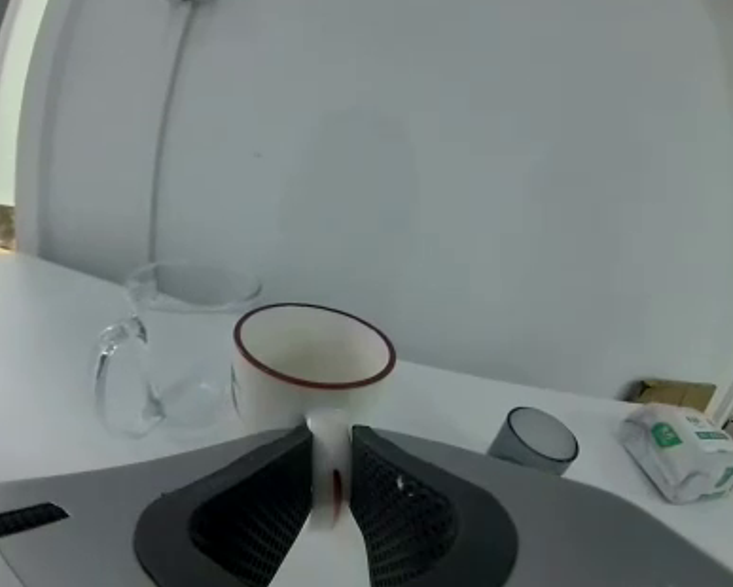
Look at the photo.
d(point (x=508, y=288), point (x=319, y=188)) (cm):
33.3
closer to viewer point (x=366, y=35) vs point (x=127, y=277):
point (x=366, y=35)
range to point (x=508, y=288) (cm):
44.7
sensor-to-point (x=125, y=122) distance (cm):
32.4
